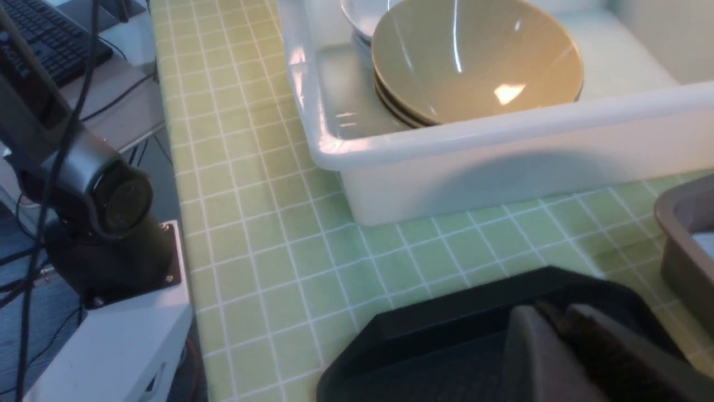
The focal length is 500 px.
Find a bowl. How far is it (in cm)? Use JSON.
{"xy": [477, 59], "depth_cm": 59.4}
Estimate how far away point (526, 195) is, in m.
0.543
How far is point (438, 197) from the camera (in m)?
0.513
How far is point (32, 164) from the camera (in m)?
0.380
